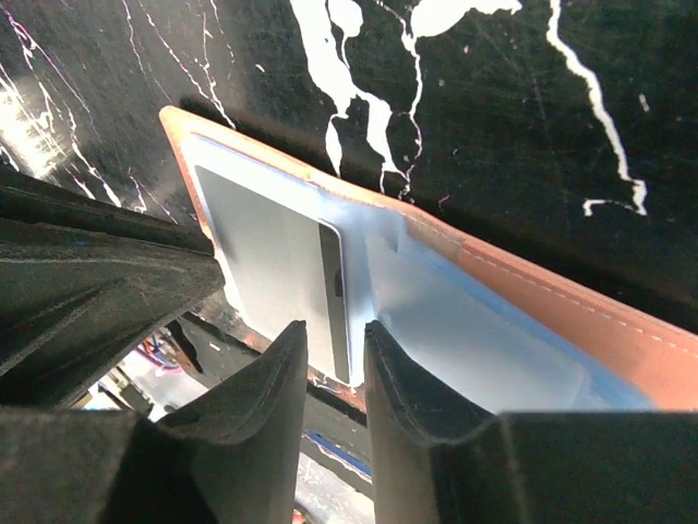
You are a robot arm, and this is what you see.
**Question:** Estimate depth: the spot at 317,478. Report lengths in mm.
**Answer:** 420 mm.

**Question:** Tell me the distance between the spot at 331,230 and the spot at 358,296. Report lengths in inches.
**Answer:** 1.0 in.

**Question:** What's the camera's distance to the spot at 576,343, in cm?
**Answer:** 10.3 cm.

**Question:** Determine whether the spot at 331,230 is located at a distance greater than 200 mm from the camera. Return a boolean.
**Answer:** False

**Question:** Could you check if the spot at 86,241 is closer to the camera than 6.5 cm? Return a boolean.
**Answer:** False

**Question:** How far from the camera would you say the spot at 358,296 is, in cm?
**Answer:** 14.2 cm.

